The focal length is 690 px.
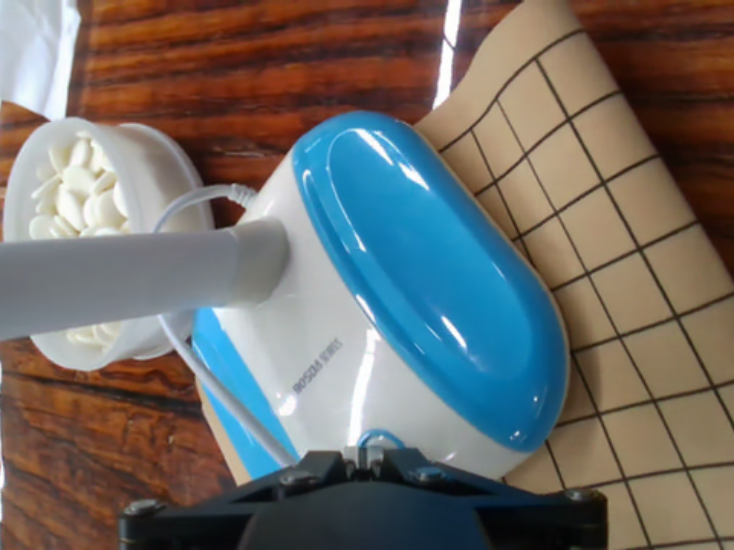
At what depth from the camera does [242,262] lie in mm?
275

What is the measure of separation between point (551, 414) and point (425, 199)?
87mm

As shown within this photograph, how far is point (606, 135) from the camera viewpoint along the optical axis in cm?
20.8

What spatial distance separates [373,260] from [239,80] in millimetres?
143

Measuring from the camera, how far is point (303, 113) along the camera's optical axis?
321 mm

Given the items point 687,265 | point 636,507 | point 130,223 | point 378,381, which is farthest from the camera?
point 130,223

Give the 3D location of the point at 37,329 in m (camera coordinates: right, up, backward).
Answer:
(-0.105, -0.017, -0.223)

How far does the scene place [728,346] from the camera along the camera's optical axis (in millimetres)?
196

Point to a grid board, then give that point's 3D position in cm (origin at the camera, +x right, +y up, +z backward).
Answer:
(646, 291), at (8.5, -0.5, -21.0)

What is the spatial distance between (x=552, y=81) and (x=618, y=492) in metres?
0.139

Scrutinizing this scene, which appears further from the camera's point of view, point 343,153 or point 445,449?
point 343,153

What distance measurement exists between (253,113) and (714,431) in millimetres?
246

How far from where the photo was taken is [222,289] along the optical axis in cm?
27.3

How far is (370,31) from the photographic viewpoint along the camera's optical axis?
0.964 feet

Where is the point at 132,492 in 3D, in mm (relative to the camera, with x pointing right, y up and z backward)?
(-146, -136, -436)

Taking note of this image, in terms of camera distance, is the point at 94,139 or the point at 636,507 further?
the point at 94,139

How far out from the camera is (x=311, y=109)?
31.9 centimetres

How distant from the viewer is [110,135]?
34.6cm
